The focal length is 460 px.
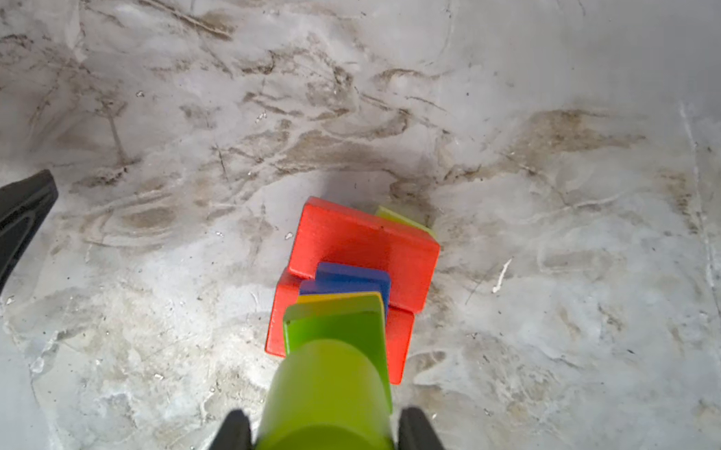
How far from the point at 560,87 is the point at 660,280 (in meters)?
0.104

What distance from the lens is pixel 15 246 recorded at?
0.516 feet

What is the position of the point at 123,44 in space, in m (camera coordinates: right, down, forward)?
(-0.123, -0.088, 0.222)

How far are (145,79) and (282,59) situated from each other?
0.072 metres

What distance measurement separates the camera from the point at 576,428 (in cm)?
26.0

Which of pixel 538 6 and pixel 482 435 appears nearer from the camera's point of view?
pixel 538 6

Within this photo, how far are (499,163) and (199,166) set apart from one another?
0.154 metres

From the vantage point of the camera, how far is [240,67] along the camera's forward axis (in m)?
0.226

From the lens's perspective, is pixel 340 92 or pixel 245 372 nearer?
pixel 340 92

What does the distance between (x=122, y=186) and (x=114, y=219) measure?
1.7 cm

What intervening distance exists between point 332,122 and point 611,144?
140mm

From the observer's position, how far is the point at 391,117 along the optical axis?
23.3 cm

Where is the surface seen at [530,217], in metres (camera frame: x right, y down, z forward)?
(0.085, -0.005, 0.243)

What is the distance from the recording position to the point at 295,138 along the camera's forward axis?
23.3 centimetres

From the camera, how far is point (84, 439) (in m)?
0.253

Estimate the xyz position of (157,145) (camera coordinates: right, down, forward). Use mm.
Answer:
(-106, -39, 231)

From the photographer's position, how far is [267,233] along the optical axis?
0.240 m

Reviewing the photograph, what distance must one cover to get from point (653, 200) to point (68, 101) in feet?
0.997

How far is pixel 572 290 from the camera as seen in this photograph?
0.249 m

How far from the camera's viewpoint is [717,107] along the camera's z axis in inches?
9.35

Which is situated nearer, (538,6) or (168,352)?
(538,6)
